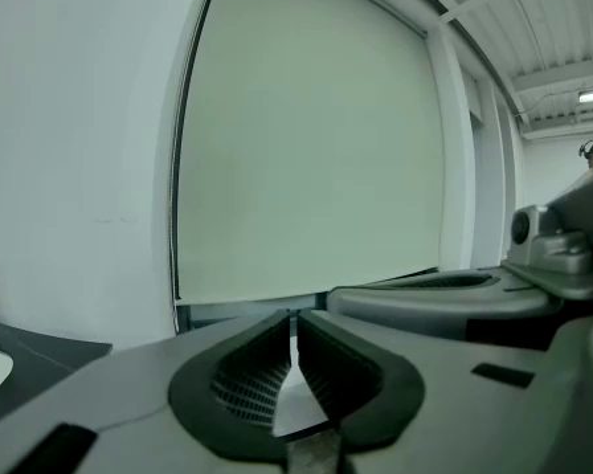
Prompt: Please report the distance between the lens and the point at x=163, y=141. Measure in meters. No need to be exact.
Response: 0.40 m.

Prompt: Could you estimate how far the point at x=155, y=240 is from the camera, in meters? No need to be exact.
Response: 0.42 m.

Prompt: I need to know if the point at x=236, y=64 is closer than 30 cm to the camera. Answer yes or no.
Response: No.

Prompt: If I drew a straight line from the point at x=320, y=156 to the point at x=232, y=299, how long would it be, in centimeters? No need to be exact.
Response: 60 cm.

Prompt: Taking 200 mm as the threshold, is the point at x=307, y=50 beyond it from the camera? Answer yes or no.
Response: Yes.

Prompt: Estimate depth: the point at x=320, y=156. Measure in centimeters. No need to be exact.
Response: 69 cm.

